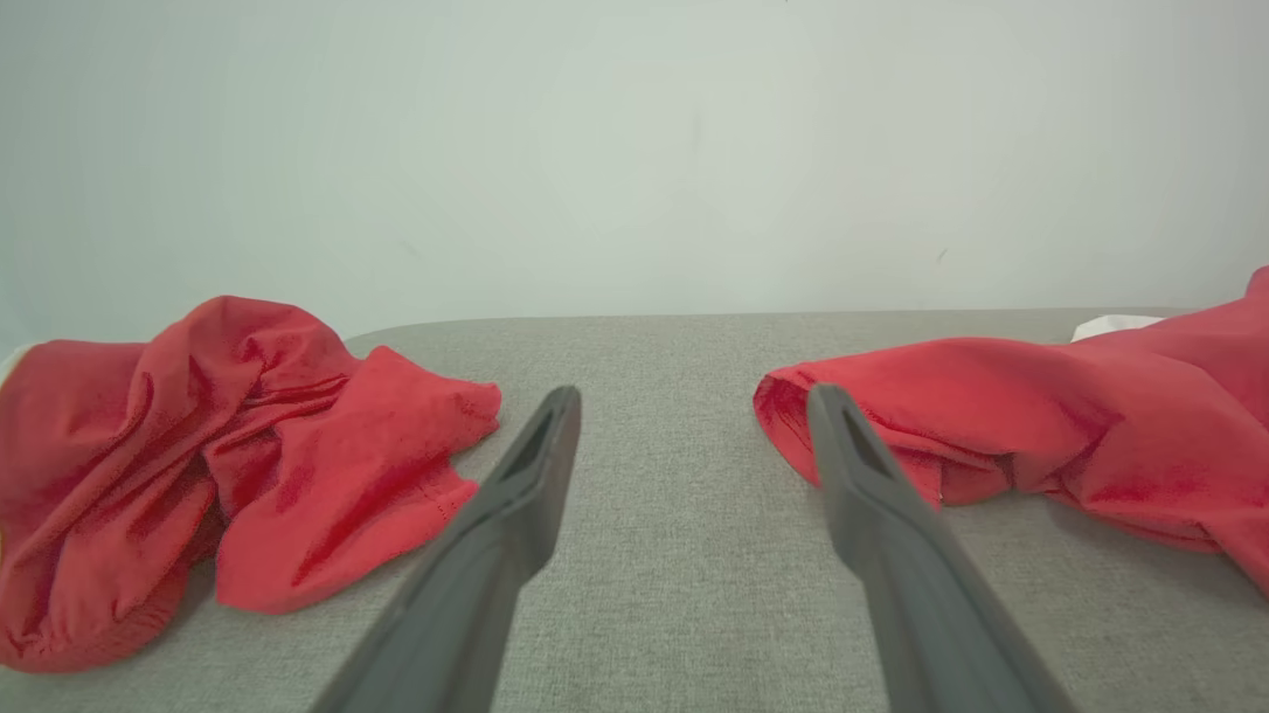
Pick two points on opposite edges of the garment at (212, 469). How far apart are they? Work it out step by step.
Actual span ≈ 12.2 cm
Edges: (173, 325), (250, 609)
Apparent span = √((250 - 173)² + (609 - 325)²) = 294 px
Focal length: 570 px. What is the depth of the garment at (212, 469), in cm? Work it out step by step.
Depth = focal length · actual span / apparent span = 570 · 12.2 / 294 = 23.7 cm
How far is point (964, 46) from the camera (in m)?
0.537
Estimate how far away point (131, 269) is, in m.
0.655
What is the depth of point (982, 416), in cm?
24.1
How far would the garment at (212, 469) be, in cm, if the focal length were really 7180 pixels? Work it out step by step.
Depth = focal length · actual span / apparent span = 7180 · 12.2 / 294 = 297.9 cm
